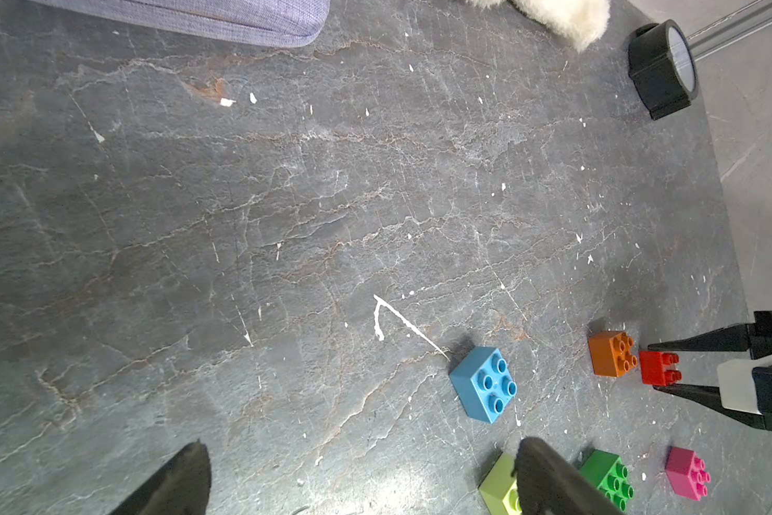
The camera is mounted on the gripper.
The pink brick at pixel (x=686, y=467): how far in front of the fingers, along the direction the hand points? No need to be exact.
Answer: 17 centimeters in the pointing direction.
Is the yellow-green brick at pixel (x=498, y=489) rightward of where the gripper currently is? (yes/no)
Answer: yes
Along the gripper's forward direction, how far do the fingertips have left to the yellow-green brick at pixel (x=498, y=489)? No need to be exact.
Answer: Close to 8 centimeters.
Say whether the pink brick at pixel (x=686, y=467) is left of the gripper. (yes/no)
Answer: no
